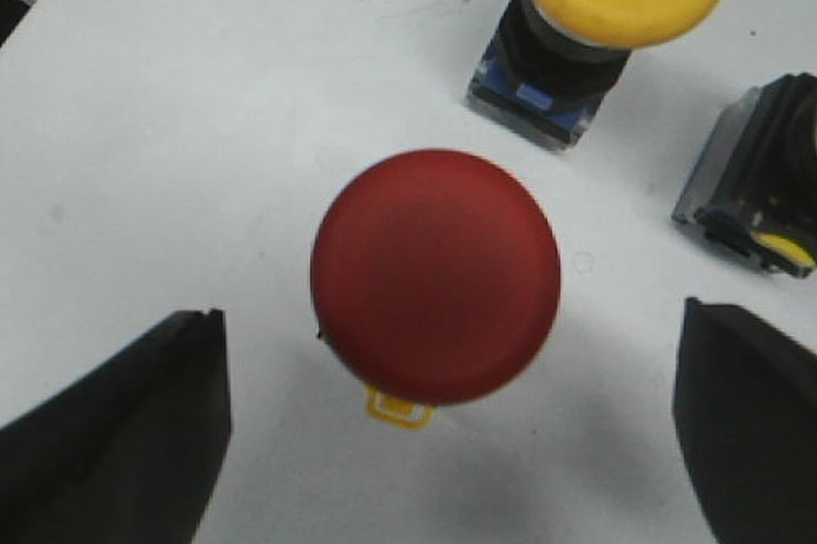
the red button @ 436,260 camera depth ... 119 mm
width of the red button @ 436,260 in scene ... 38 mm
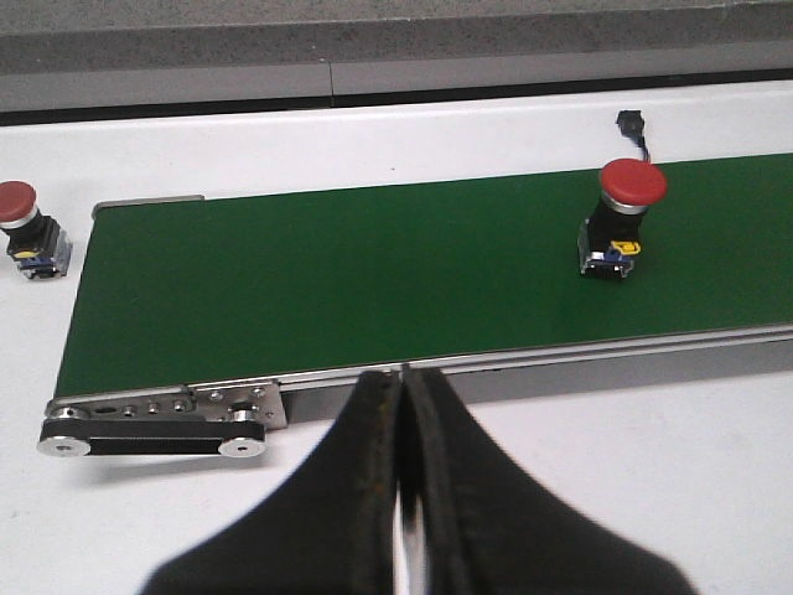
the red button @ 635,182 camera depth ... 358 mm
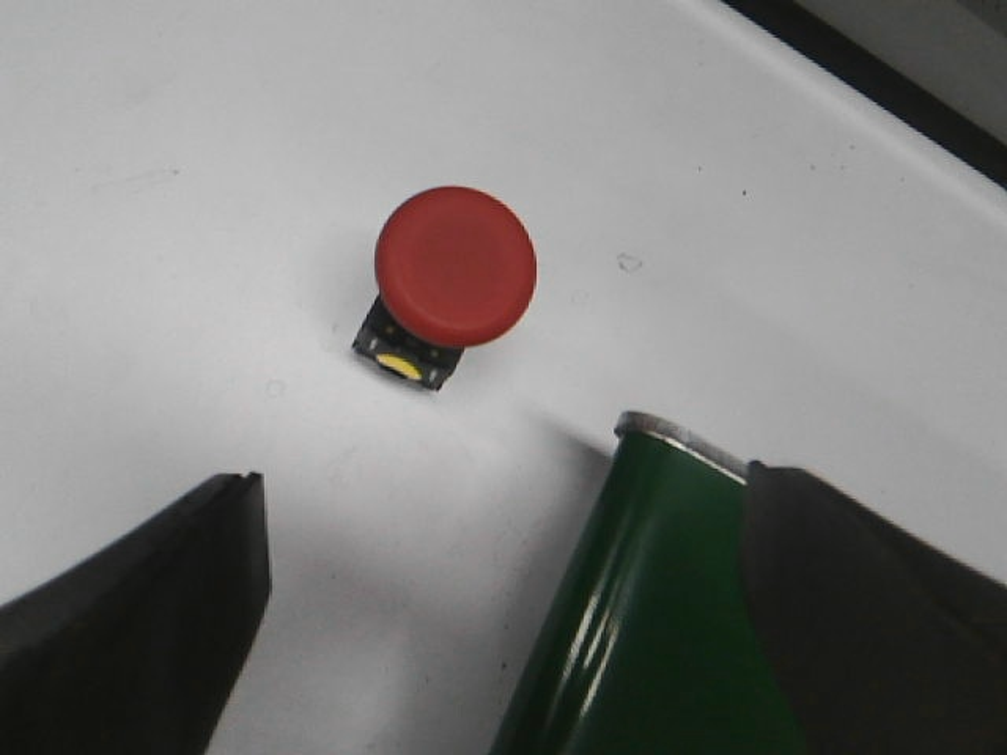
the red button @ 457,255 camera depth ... 181 mm
